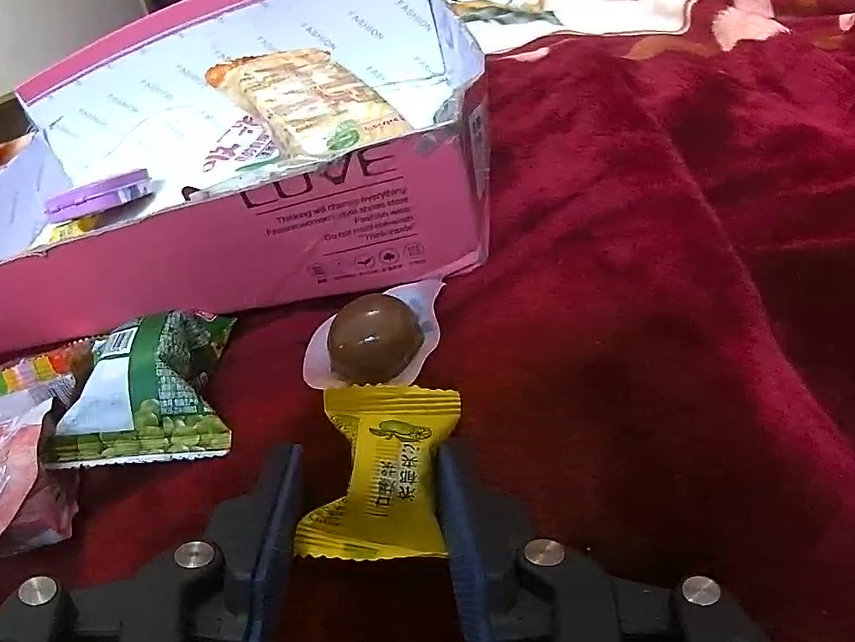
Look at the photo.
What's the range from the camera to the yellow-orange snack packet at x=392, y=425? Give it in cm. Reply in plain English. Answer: 12.0 cm from the camera.
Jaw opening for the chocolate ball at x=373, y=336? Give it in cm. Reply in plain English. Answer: Around 2.5 cm, I'd say.
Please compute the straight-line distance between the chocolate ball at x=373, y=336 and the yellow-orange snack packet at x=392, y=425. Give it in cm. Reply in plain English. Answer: roughly 3.1 cm
